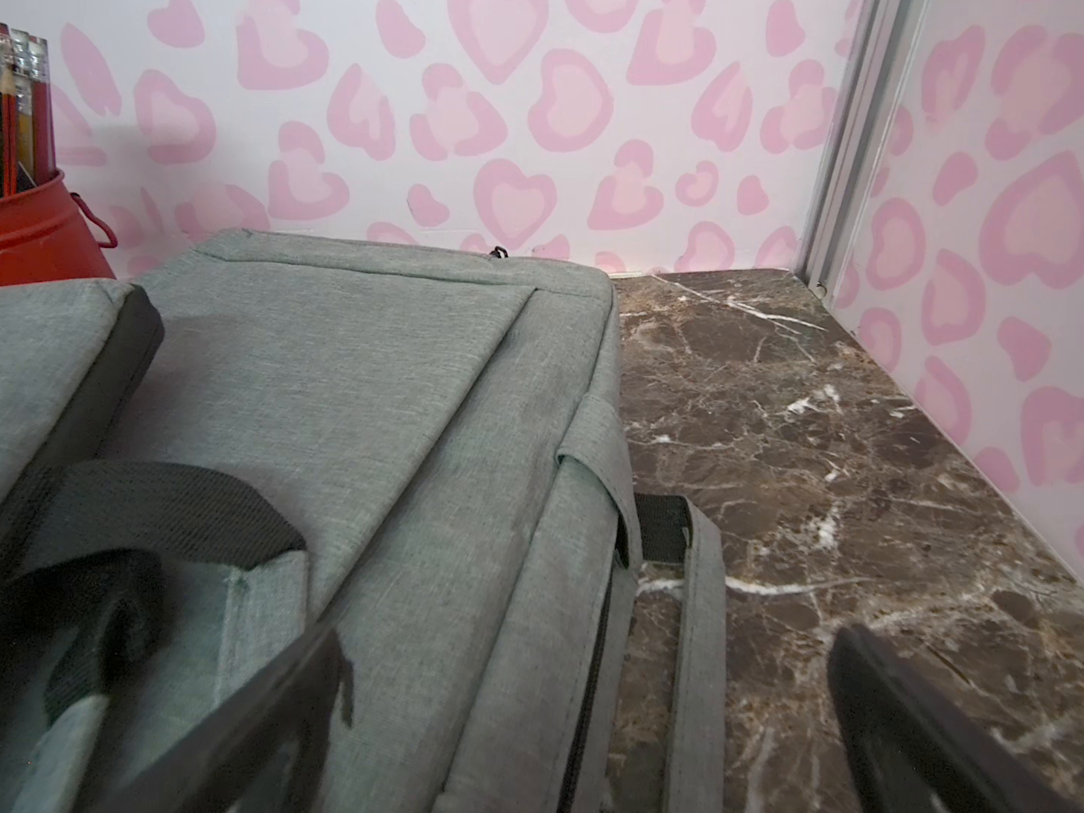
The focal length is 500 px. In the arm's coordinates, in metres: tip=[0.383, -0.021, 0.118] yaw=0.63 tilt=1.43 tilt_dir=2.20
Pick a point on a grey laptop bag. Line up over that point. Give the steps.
Grey laptop bag: pixel (374, 399)
Going straight down, the gripper lands: below the image
Gap right in the image ≈ -0.092 m
Gap up in the image ≈ 0.120 m
Image right, in the arm's axes = (cos(yaw), sin(yaw)) = (cos(0.63), sin(0.63)) = (0.808, 0.589)
Image up, in the arm's axes = (-sin(yaw), cos(yaw)) = (-0.589, 0.808)
Move = gap right × image right + gap up × image up = -0.092 × (0.808, 0.589) + 0.120 × (-0.589, 0.808) = (-0.145, 0.043) m
New position = tip + move = (0.383, -0.021) + (-0.145, 0.043) = (0.238, 0.022) m
Length of the move = √((-0.145)² + 0.043²) = 0.151 m
Lined up already (within 0.02 m)? 0.151 ≥ 0.02, so no
